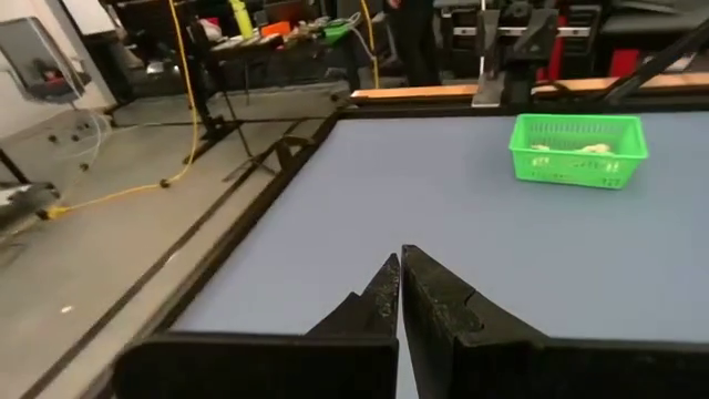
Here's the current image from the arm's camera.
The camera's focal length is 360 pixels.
deeper of point column 427, row 284 and point column 509, row 239 ... point column 509, row 239
straight-line distance point column 427, row 284 to point column 637, row 39 ... 1042 mm
point column 586, row 147 z distance from camera ... 521 mm
depth reading for point column 637, row 39 ... 814 mm
